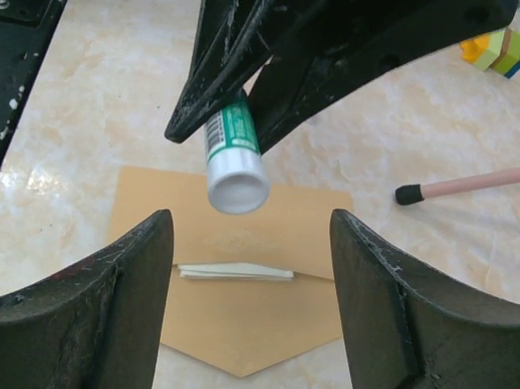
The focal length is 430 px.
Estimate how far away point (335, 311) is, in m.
0.364
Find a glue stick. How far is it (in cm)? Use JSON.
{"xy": [238, 182], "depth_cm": 13.7}
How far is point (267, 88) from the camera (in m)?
0.181
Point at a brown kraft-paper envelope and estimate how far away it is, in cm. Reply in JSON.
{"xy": [241, 323], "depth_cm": 33.9}
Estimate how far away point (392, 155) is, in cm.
47.5
